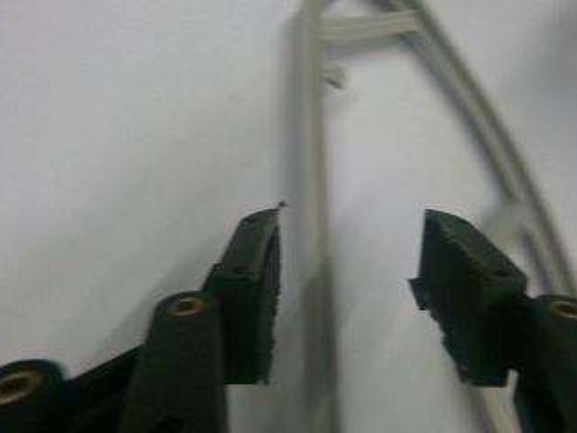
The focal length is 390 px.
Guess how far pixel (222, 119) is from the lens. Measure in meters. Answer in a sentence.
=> Pixel (222, 119) sits 0.175 meters from the camera.
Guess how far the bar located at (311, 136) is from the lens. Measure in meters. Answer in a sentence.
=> The bar located at (311, 136) sits 0.173 meters from the camera.
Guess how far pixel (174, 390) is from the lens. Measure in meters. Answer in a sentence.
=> Pixel (174, 390) sits 0.055 meters from the camera.
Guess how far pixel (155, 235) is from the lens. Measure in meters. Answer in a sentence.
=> Pixel (155, 235) sits 0.151 meters from the camera.
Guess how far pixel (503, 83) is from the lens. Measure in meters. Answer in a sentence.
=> Pixel (503, 83) sits 0.192 meters from the camera.
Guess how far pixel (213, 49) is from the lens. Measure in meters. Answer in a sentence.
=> Pixel (213, 49) sits 0.192 meters from the camera.
